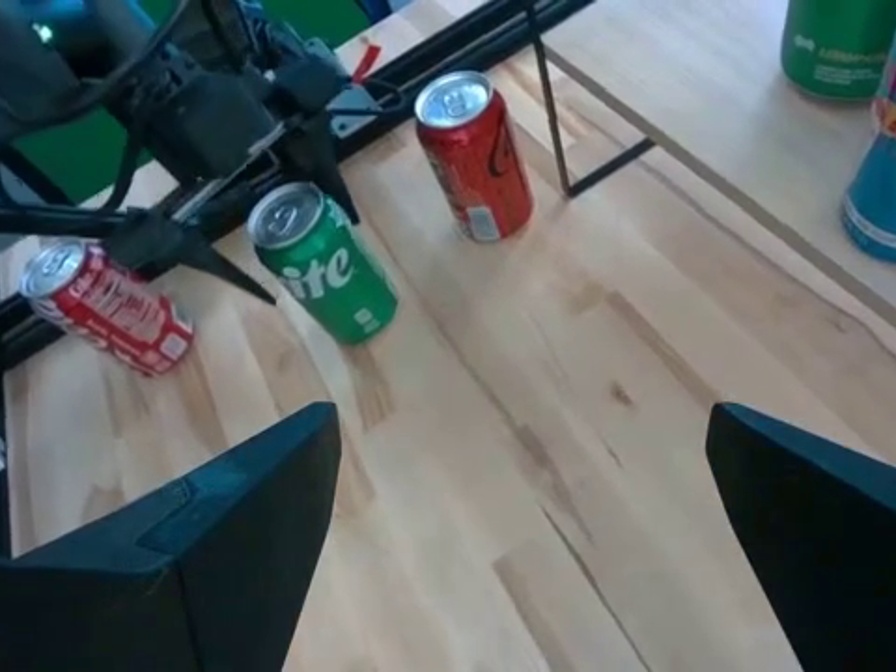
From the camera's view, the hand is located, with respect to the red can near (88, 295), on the right.
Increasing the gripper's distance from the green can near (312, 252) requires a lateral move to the right.
